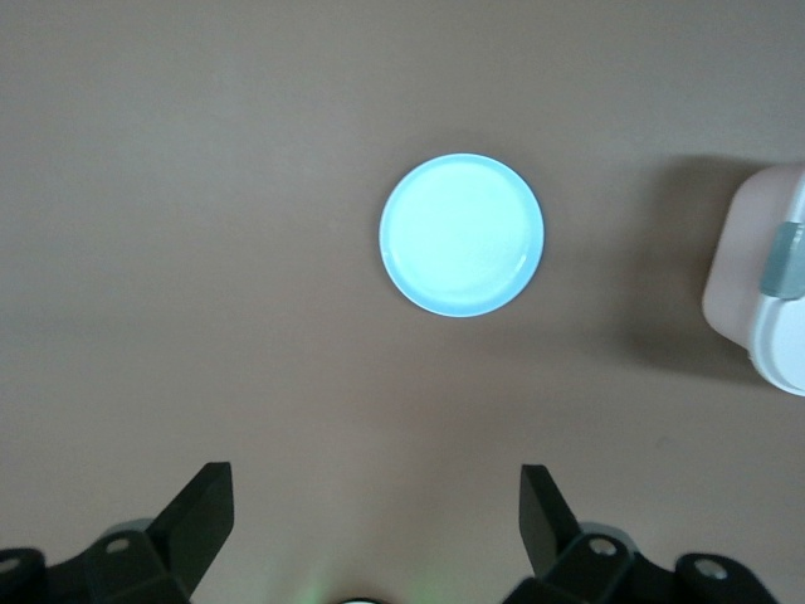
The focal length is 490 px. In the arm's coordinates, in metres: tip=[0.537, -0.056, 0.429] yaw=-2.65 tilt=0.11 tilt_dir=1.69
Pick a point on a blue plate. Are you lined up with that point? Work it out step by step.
Blue plate: at (462, 227)
Going straight down, the gripper lands at: (411, 293)
Offset right in the image ≈ 0.060 m
Offset up in the image ≈ 0.077 m
Image right, in the arm's axes = (cos(yaw), sin(yaw)) = (cos(-2.65), sin(-2.65)) = (-0.882, -0.472)
Image up, in the arm's axes = (-sin(yaw), cos(yaw)) = (0.472, -0.882)
Move = offset right × image right + offset up × image up = 0.060 × (-0.882, -0.472) + 0.077 × (0.472, -0.882) = (-0.017, -0.096) m
Target = tip + move = (0.537, -0.056) + (-0.017, -0.096) = (0.520, -0.152) m
Distance to move = √((-0.017)² + (-0.096)²) = 0.097 m
Lined up (within 0.02 m)? 0.097 ≥ 0.02, so no
